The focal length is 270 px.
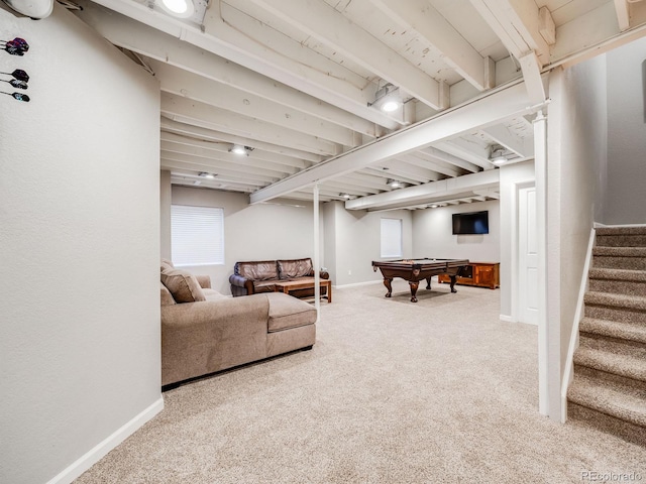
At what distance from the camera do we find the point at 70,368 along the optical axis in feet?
4.34

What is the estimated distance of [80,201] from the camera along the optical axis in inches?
54.4

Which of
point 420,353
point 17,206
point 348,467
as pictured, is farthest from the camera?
point 420,353

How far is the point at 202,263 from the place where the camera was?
5.68 m

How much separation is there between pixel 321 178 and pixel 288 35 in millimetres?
2180

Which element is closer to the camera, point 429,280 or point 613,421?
point 613,421

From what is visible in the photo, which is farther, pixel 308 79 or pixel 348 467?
pixel 308 79

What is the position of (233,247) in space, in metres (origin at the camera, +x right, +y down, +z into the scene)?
(-2.04, 0.13, 6.06)

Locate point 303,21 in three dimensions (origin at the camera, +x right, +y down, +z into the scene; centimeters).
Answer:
(-10, -117, 141)

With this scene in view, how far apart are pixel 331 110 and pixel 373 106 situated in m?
0.43

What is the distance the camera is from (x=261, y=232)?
648 centimetres

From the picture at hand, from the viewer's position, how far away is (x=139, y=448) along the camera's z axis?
1.53 m

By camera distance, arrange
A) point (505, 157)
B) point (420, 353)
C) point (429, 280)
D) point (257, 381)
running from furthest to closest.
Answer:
point (429, 280) > point (505, 157) > point (420, 353) > point (257, 381)

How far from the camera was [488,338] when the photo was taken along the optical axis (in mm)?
3260

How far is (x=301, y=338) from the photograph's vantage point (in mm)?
2826

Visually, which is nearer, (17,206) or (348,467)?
(17,206)

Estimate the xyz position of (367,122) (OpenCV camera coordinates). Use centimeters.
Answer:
(47, -126, 279)

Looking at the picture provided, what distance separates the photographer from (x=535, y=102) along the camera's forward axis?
176 cm

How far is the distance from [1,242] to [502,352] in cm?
386

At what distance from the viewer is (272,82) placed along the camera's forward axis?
2.11 m

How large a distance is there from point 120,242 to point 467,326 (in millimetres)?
4074

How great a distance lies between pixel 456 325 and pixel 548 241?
7.76 feet

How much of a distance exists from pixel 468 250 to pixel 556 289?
649 centimetres
